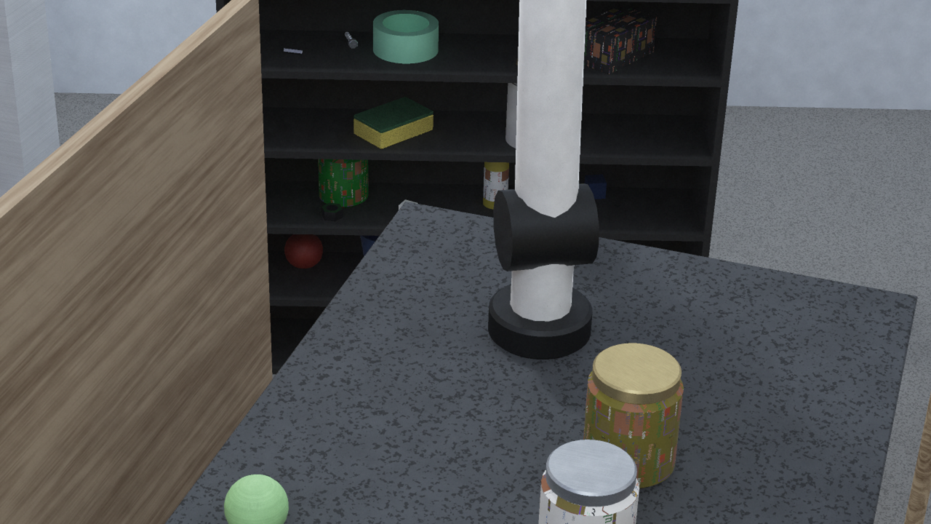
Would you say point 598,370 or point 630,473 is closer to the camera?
point 630,473

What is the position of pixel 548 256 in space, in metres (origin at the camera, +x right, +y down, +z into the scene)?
(0.084, -0.005, 1.741)

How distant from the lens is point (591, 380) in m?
1.596

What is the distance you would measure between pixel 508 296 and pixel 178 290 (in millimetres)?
387

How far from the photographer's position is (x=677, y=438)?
161.3cm

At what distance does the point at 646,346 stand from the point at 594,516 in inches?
9.42

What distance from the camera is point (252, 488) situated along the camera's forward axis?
1.510 metres

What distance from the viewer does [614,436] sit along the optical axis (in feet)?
5.183

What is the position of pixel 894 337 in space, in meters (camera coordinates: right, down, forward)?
(0.458, 0.080, 1.846)

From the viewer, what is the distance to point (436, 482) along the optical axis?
161.3cm

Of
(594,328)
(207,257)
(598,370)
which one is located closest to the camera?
(598,370)

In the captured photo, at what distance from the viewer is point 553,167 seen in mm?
1705

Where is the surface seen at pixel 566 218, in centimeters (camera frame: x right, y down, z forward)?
(10.1, -4.3, 173.2)

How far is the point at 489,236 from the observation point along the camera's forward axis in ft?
6.577

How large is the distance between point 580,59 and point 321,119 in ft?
4.341

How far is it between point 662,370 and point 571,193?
0.234m

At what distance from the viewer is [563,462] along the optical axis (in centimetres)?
145.4

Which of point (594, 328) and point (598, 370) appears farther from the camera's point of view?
point (594, 328)

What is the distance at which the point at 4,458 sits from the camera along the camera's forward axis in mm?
1636

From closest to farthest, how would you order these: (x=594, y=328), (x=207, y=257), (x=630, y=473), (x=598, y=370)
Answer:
(x=630, y=473) → (x=598, y=370) → (x=594, y=328) → (x=207, y=257)

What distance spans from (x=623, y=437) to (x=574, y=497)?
164mm

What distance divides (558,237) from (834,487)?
1.189ft
